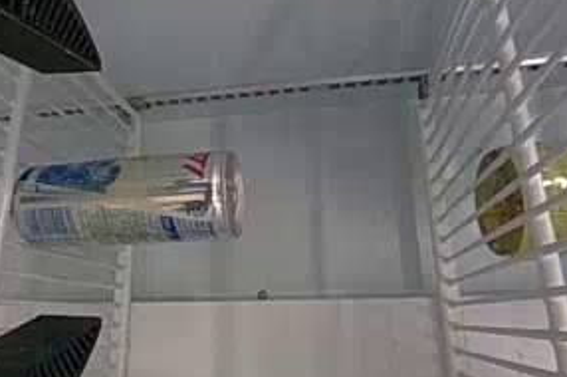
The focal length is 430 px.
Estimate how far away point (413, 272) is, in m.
0.379
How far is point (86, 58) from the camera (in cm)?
16.2
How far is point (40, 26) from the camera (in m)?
0.136
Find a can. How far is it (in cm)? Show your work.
Position in the image: (167, 199)
Edges: (124, 160), (130, 243)
Apparent size = sqrt((130 - 124)^2 + (243 - 160)^2) = 83 px
Actual size ≈ 4.9 cm
Depth = focal length * actual size / apparent size = 430 * 4.9 / 83 = 25.4 cm
